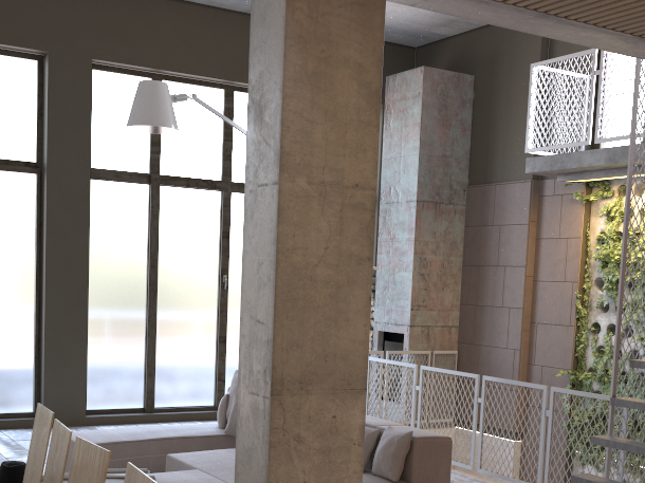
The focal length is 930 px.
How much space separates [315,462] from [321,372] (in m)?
0.42

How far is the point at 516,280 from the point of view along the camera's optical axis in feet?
37.2

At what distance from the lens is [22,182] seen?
10742mm

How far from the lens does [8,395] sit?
1057 cm

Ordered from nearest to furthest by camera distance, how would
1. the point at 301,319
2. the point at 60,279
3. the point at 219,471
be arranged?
the point at 301,319 → the point at 219,471 → the point at 60,279

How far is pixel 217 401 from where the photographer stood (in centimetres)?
1189

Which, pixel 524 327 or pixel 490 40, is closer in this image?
pixel 524 327

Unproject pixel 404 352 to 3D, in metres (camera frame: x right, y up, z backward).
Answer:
(1.03, -1.40, -11.64)

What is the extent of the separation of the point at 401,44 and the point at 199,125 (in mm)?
3212

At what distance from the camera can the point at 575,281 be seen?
10.7 meters

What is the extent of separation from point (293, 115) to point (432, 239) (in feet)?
26.0

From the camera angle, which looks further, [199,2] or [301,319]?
[199,2]

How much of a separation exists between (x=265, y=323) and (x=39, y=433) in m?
1.23

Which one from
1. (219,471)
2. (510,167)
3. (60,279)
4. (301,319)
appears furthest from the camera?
(510,167)

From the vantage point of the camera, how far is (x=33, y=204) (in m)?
10.8

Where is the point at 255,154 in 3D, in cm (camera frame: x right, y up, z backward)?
(-31, 39, -437)

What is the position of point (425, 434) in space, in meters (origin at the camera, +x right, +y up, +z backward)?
(0.72, -1.35, -6.40)

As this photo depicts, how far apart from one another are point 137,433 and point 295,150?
446cm

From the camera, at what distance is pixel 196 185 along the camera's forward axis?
38.7 feet

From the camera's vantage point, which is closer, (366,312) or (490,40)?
(366,312)

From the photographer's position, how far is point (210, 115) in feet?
39.4

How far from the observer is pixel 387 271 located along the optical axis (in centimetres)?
1225

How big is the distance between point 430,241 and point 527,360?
195 cm
